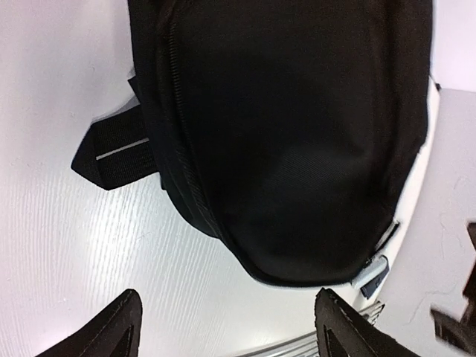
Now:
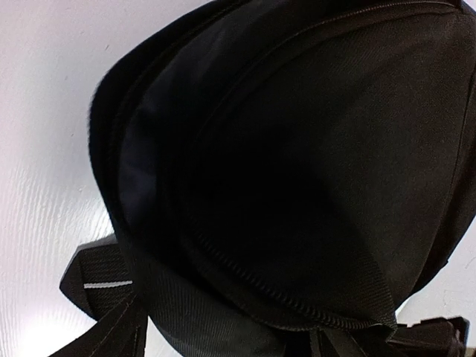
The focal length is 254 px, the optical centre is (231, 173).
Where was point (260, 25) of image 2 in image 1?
out of view
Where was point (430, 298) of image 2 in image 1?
[428, 224]
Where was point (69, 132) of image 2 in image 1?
[84, 29]
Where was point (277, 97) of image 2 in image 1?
out of view
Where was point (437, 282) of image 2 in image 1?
[431, 207]
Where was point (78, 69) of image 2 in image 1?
out of view
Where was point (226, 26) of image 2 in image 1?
out of view
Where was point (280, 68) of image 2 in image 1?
out of view
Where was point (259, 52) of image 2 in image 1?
out of view
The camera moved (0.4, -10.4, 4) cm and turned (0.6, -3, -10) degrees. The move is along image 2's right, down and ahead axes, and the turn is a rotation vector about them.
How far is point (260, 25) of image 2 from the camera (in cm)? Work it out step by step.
Match in image 1: out of view, so can't triangulate
Depth: about 12.7 cm
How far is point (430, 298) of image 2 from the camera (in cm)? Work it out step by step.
Match in image 1: (428, 224)
Lens distortion: too large to triangulate
Depth: about 52.7 cm
